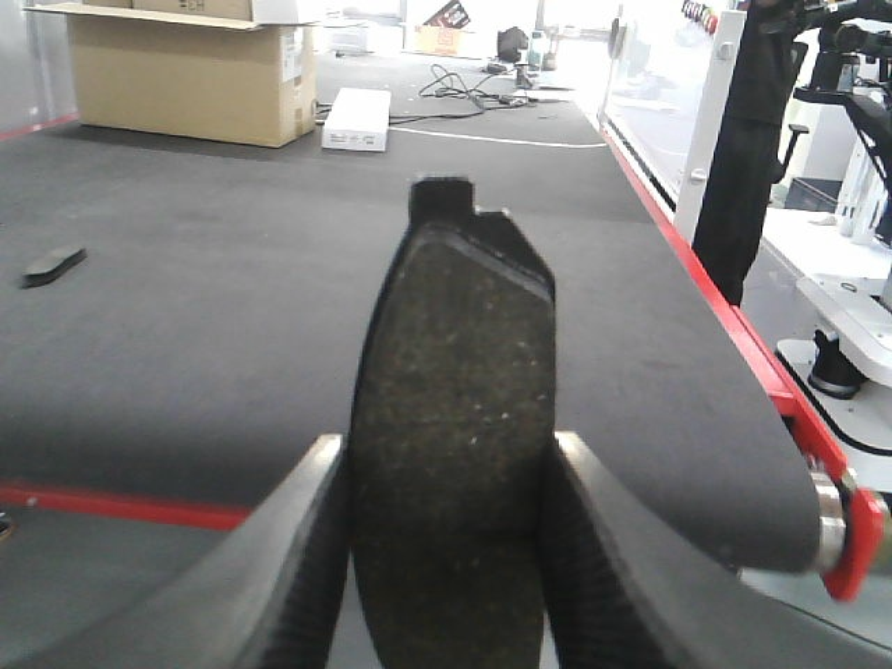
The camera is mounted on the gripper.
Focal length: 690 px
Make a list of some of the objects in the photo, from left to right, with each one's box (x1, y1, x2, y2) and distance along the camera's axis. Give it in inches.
- brown cardboard box: [43, 4, 316, 146]; 56.2 in
- white power supply box: [322, 88, 392, 152]; 62.9 in

